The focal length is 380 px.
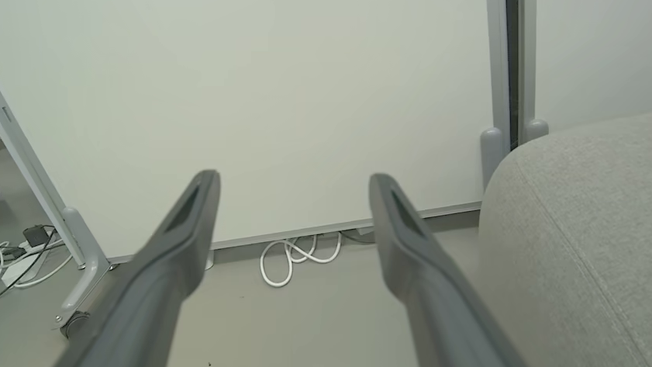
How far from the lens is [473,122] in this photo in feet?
2.39

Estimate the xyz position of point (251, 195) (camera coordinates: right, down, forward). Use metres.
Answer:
(-0.166, 0.027, 0.830)

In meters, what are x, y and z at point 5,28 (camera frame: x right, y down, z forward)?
(-0.621, -0.299, 0.659)

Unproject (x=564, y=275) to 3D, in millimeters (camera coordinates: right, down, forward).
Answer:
(192, 73, 319)

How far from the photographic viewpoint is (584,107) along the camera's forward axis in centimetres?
70.8

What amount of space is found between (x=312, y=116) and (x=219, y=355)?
1.603ft

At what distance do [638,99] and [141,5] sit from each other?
90.7cm

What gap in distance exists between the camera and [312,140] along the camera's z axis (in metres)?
0.76

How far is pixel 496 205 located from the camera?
18.29 inches

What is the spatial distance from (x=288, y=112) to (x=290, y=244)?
0.35 meters

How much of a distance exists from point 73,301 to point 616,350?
0.97 metres

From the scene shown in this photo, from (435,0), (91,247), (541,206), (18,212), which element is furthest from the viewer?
(18,212)

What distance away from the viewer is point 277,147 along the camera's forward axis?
2.521ft

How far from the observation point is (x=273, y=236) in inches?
34.76

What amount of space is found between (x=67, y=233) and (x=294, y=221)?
0.70 meters

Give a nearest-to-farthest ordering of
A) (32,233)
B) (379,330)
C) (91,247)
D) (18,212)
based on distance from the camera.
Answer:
(379,330), (91,247), (32,233), (18,212)

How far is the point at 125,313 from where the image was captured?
0.216ft

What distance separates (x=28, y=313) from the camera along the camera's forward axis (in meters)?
0.95

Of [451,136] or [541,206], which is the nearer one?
[541,206]

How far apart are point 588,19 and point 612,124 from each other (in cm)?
29.4

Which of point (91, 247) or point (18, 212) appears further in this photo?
point (18, 212)

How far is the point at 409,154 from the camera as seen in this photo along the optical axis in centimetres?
76.6

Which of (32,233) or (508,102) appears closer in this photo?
(508,102)
